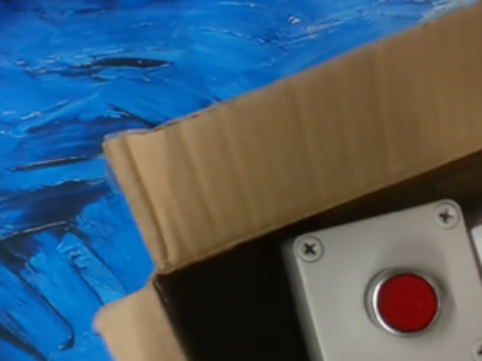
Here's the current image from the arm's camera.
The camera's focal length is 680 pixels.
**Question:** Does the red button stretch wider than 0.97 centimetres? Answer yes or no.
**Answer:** yes

